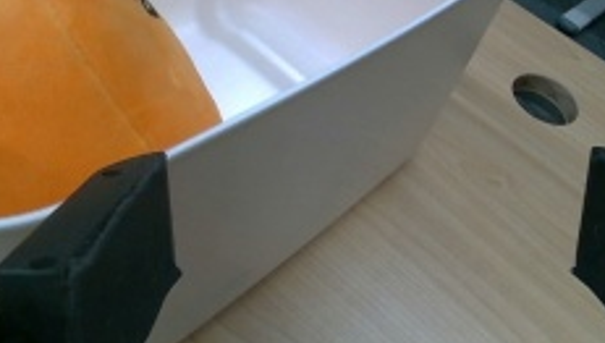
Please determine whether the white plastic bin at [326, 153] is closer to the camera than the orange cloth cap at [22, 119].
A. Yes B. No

B

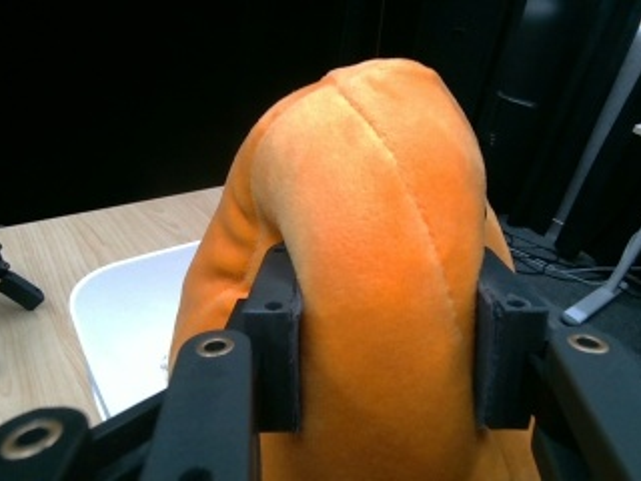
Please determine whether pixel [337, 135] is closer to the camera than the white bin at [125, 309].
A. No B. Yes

B

